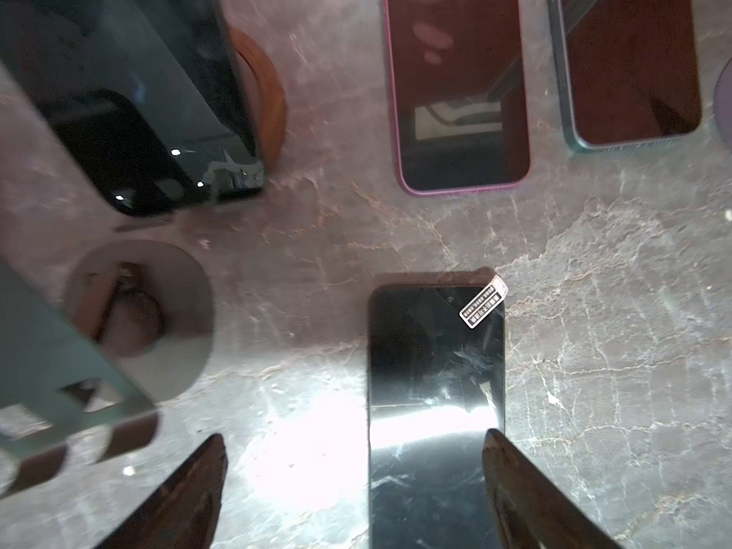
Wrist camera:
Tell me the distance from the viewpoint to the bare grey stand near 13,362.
Close to 0.086 metres.
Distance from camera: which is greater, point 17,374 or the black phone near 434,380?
It would be the black phone near 434,380.
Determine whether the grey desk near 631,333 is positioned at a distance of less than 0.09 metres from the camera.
No
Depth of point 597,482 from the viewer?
Its depth is about 0.177 metres.
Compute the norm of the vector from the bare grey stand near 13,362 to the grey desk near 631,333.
About 0.267 metres.
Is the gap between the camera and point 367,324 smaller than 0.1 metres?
No
